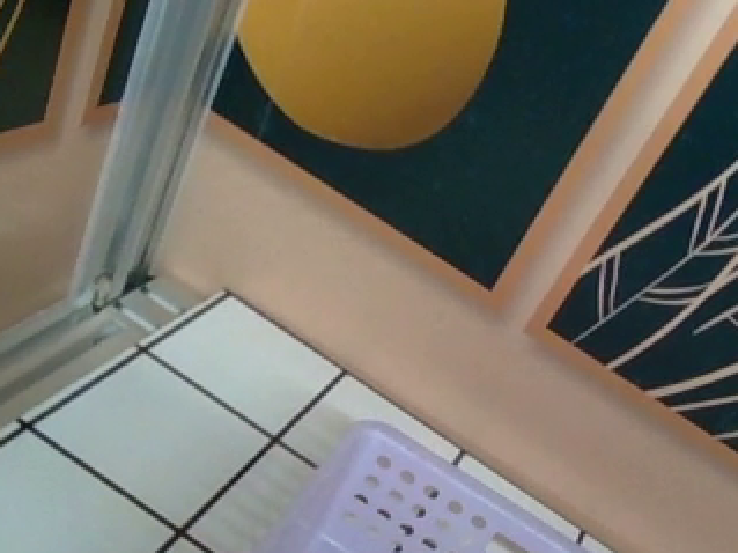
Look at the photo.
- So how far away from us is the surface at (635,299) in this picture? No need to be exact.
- about 0.54 meters
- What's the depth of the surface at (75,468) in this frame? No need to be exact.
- about 0.48 meters
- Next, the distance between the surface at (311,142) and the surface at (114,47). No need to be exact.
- about 0.12 meters
